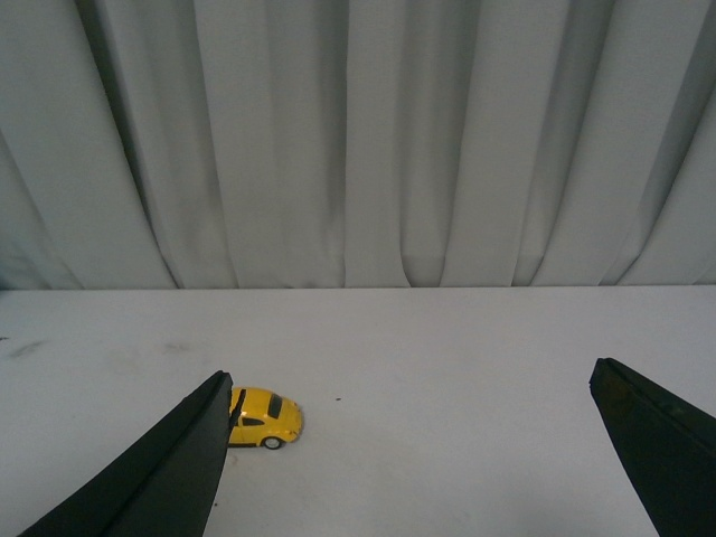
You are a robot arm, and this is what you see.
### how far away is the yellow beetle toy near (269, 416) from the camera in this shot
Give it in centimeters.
35.7 centimeters.

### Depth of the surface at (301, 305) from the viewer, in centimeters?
56.9 centimeters.

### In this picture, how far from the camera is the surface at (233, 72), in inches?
16.2 inches.

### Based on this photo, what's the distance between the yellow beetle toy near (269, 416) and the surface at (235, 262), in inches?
9.8 inches.

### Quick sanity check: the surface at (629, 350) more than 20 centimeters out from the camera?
Yes.

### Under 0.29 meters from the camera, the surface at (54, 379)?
No.

